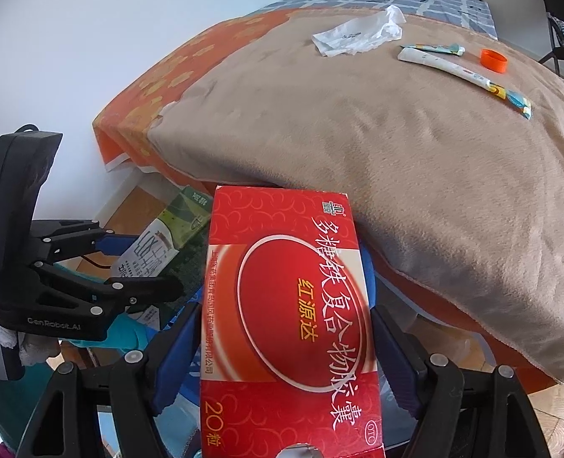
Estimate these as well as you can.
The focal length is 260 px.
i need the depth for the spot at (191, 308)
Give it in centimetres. I'd say 10.0 cm.
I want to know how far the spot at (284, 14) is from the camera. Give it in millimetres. 585 mm from the camera.
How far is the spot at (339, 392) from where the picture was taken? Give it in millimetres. Roughly 86 mm from the viewpoint.
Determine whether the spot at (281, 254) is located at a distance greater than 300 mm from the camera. No.
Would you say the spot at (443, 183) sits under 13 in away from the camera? Yes.
